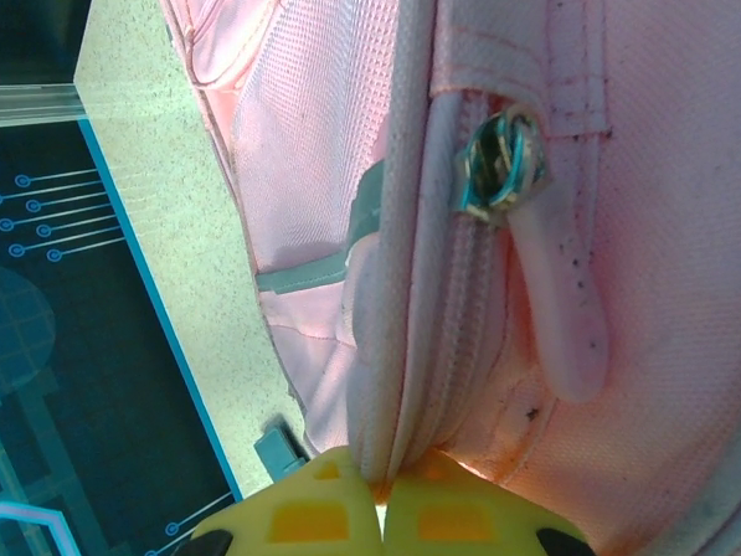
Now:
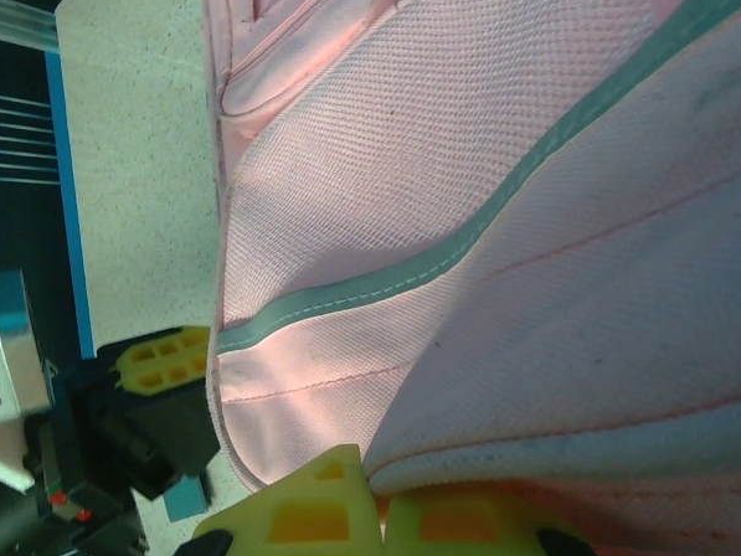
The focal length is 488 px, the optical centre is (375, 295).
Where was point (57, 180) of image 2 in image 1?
[122, 236]
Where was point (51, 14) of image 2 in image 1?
[72, 84]
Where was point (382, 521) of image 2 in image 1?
on the gripper
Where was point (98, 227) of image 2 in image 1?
[166, 272]
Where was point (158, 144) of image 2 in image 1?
[191, 184]
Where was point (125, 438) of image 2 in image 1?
moved
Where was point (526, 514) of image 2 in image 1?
on the gripper
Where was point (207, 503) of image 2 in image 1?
hidden
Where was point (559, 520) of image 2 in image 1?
on the gripper
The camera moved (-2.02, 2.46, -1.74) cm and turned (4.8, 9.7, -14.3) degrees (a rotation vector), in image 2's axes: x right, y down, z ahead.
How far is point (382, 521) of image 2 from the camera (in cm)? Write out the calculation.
Same point in image 1: it moves with the camera, so can't triangulate
Depth by eye ≈ 6.5 cm
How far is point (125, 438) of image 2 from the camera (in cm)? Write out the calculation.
Same point in image 1: it moved, so can't triangulate
Depth by eye ≈ 20.4 cm
